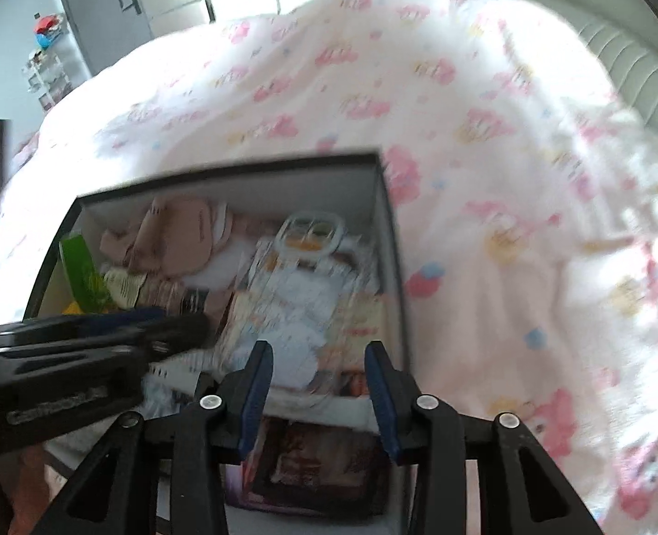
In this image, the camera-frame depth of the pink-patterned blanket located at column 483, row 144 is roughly 0.316 metres.
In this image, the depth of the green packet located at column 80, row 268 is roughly 0.151 metres.
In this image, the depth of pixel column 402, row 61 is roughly 0.441 metres.
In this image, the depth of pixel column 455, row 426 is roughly 0.062 metres.
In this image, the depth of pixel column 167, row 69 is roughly 0.525 metres.
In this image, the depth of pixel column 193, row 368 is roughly 0.167 metres.
